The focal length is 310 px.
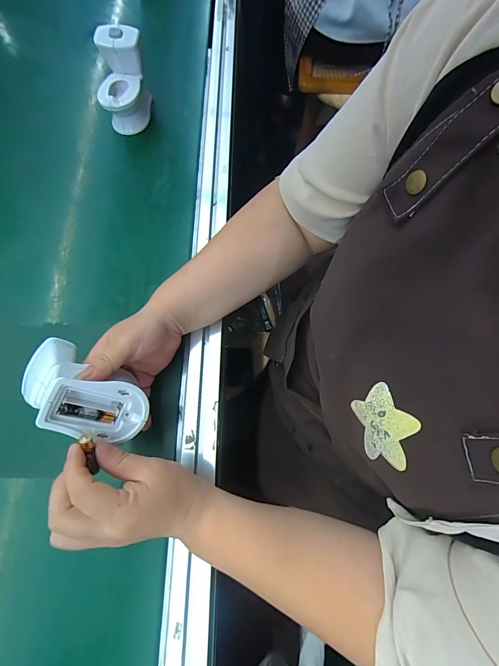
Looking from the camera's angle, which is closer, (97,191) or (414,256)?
(414,256)

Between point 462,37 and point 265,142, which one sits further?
point 265,142

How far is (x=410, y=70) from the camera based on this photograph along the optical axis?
212 mm

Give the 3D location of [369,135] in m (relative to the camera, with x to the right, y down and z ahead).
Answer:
(0.094, -0.156, 0.248)

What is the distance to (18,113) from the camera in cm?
52.0

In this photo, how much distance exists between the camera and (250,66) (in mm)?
1010

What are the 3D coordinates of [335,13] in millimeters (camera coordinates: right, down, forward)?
(197, -728, 718)

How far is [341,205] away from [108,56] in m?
0.436

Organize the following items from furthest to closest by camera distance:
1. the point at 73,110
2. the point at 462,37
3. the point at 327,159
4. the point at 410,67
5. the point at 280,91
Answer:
the point at 280,91
the point at 73,110
the point at 327,159
the point at 410,67
the point at 462,37

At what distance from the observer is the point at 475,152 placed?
184 mm

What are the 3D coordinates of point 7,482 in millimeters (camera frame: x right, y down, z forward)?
(-273, 169, 355)

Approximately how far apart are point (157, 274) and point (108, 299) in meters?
0.072

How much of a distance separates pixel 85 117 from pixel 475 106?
579 millimetres

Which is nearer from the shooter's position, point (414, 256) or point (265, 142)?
point (414, 256)

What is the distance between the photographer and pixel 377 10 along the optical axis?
70.3 centimetres

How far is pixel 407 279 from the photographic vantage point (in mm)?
236

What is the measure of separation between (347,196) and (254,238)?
0.343ft

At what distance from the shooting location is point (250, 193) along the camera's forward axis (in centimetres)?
146.8

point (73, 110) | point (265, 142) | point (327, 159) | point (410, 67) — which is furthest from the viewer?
point (265, 142)

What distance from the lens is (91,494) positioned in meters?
0.236

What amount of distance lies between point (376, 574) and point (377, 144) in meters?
0.354

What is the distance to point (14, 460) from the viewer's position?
14.29 inches

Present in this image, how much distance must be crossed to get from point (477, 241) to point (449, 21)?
13.4 cm
